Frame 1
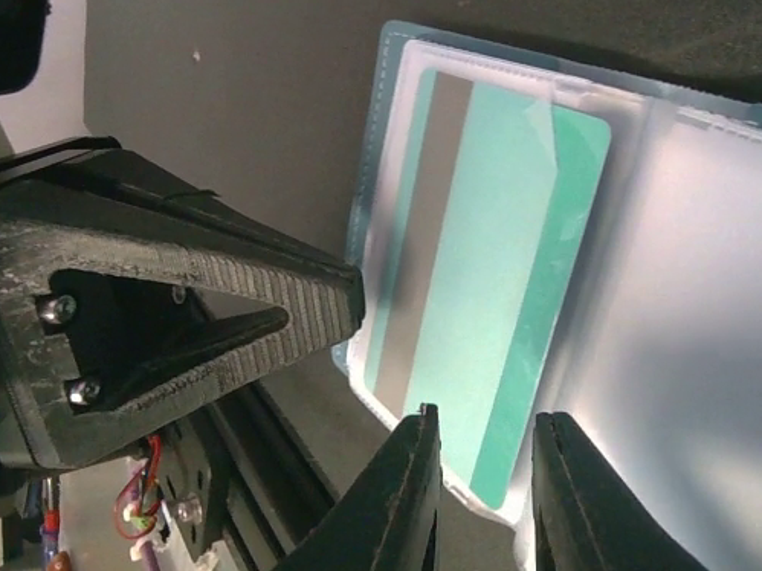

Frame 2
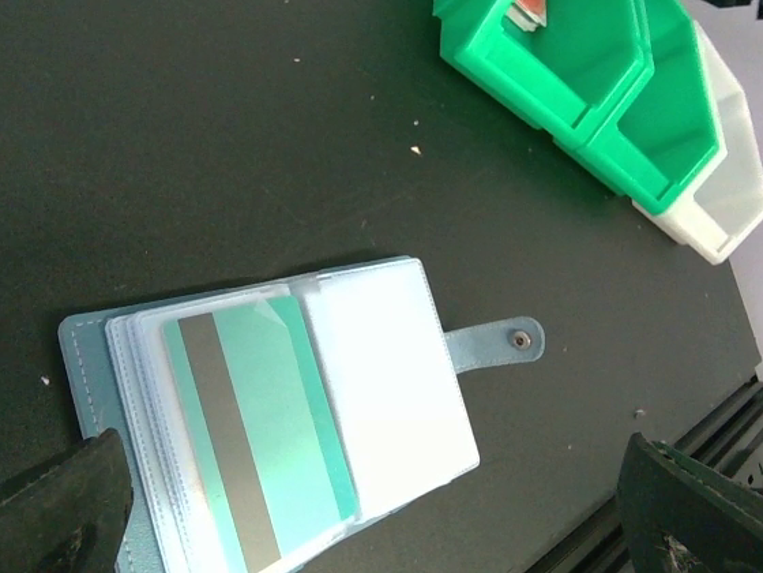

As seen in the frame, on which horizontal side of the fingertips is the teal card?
Left
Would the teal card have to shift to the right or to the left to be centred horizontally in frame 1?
Left
